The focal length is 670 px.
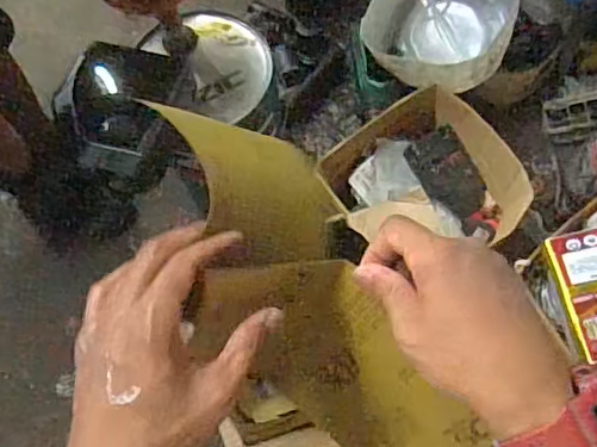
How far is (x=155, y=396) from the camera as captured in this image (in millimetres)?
391

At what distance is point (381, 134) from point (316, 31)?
36.3 cm

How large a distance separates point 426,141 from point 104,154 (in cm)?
67.4

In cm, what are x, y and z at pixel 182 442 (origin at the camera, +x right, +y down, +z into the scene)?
(-6.6, 12.7, 40.1)

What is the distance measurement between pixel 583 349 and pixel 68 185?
0.899 m

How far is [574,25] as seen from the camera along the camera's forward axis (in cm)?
144.1

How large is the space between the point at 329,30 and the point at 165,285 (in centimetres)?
134.5

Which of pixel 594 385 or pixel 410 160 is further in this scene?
pixel 410 160

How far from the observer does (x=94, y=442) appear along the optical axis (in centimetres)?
39.3

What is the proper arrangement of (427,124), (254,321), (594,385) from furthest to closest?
(427,124) > (254,321) > (594,385)

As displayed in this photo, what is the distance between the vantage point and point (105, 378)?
400mm

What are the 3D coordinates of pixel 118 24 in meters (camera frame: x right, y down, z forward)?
(-0.453, -0.506, 1.757)

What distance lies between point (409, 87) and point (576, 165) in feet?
1.389

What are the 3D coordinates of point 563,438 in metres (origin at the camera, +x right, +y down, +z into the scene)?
(0.136, 0.110, 0.337)

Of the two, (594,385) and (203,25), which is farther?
(203,25)

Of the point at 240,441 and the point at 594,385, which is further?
the point at 240,441

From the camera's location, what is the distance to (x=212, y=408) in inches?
16.09

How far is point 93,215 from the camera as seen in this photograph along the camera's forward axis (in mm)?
1222

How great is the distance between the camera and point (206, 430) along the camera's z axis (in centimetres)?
40.9

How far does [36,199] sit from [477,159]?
34.70 inches

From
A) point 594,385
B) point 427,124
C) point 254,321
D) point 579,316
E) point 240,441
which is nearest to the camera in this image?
point 594,385

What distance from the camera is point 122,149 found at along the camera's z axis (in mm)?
1204

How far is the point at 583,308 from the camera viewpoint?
1.092 m
